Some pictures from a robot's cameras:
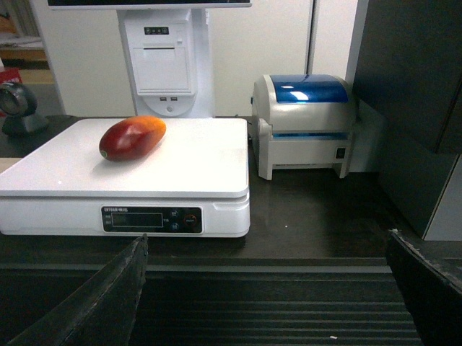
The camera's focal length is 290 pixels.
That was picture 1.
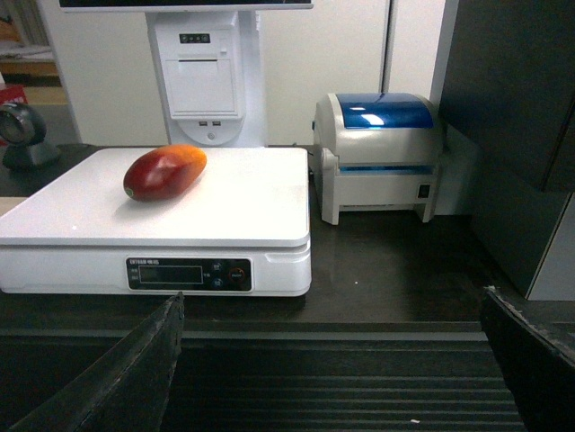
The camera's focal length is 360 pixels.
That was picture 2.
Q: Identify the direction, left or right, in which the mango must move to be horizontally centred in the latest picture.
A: Right.
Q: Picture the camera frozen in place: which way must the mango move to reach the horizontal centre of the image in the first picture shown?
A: Right.
